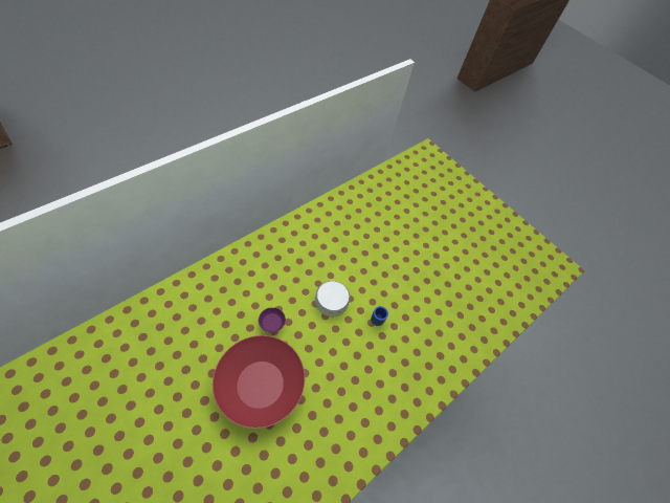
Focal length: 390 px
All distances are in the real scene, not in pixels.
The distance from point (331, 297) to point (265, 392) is 26.2 cm.
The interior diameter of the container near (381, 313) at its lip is 2.9 cm.
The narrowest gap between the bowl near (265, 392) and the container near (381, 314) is 20.5 cm.
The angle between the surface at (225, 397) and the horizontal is 45 deg.
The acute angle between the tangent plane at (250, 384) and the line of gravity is 90 deg.
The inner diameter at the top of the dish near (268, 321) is 6.1 cm.
